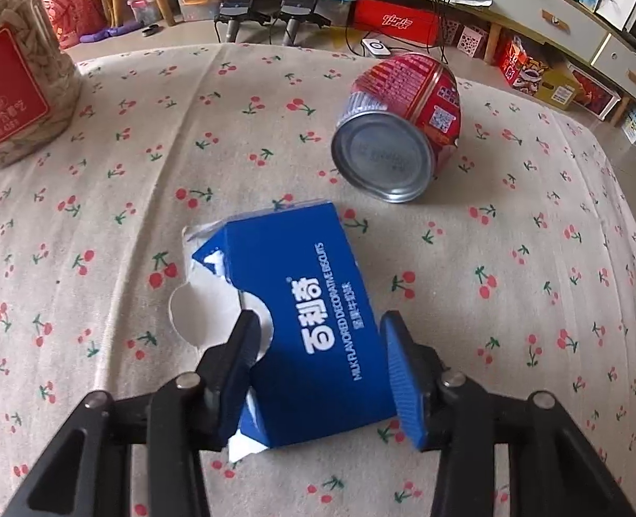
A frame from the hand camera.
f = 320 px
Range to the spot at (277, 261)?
12 cm

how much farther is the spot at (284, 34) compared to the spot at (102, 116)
59 cm

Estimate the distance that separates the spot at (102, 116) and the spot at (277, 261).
17 cm

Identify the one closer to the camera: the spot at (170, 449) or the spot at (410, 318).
The spot at (170, 449)

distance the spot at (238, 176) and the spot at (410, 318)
11 cm

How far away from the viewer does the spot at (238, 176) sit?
16 cm

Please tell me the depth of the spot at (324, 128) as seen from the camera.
18 cm

